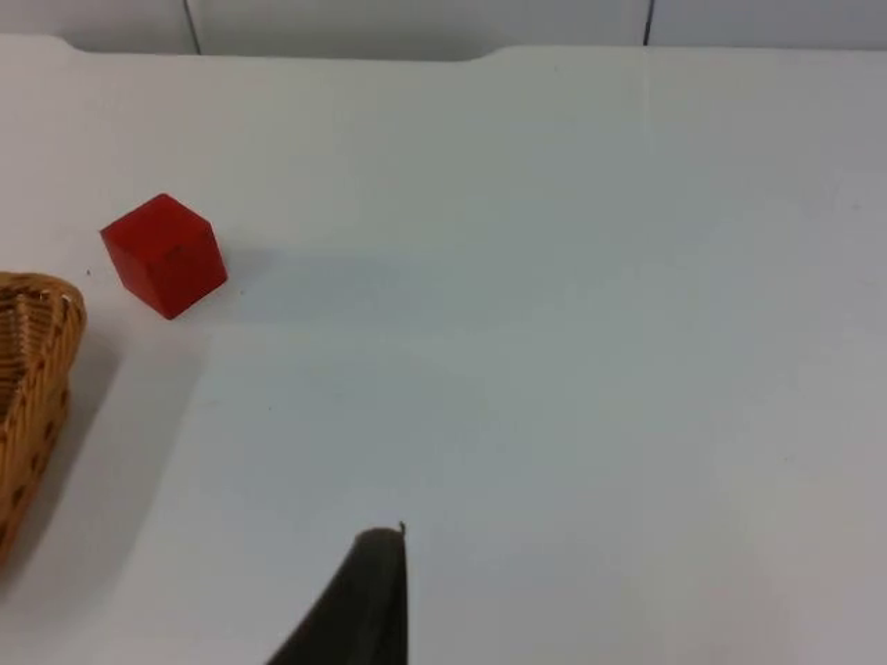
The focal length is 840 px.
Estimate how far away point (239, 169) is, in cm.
63.6
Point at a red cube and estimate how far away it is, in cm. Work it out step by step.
Pixel: (161, 245)
Edges: (137, 208), (196, 301)
Span in pixels = sqrt((196 - 137)^2 + (301 - 208)^2) = 110 px
Actual span: about 6.6 cm
Distance from the camera = focal length * actual span / span in pixels = 840 * 6.6 / 110 = 50.4 cm
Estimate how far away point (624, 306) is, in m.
0.530
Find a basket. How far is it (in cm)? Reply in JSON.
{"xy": [42, 308], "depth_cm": 47.0}
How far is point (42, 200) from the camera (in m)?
0.620
